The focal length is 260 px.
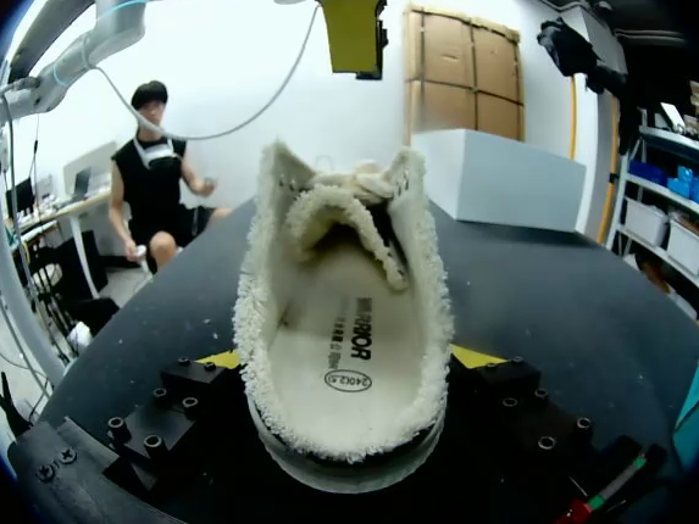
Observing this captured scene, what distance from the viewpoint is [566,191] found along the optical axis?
33.9cm

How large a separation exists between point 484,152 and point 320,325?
1.163 ft

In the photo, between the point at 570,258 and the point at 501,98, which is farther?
the point at 501,98

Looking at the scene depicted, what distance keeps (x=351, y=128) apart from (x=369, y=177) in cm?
142.3

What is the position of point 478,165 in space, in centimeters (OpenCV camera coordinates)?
(19.4, -14.5, 33.5)

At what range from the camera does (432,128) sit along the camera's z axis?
1.289 m

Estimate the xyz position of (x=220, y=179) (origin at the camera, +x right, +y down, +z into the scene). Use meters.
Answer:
(-0.880, -0.556, 1.542)

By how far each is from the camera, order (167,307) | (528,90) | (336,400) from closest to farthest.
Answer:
(336,400), (167,307), (528,90)

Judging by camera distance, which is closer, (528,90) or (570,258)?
(570,258)

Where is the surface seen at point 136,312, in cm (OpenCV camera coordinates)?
(-16.6, 4.0, 14.7)

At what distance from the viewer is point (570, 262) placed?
244 mm

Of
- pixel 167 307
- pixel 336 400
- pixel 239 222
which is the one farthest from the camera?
pixel 239 222

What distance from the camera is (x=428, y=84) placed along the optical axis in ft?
3.885

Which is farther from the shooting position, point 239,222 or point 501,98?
point 501,98

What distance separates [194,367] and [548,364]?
18.2 centimetres

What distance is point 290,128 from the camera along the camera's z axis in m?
1.400

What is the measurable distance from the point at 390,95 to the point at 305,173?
151.5 cm

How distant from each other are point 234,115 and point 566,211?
5.755 ft

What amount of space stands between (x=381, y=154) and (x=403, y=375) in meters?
1.546

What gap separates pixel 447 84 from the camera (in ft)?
3.855

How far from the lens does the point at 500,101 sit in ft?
3.900

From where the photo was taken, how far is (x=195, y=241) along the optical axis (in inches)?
10.96

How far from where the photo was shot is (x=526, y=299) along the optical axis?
178 mm
